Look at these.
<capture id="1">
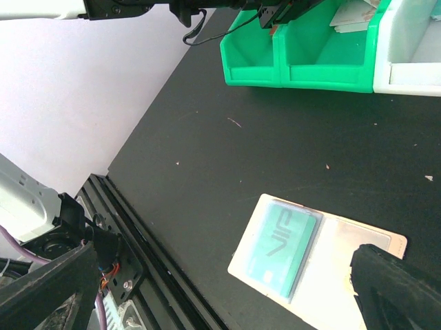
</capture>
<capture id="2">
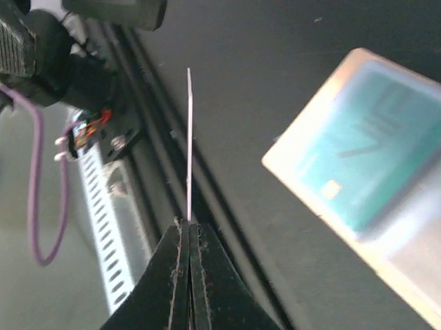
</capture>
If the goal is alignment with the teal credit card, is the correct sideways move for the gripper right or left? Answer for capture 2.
right
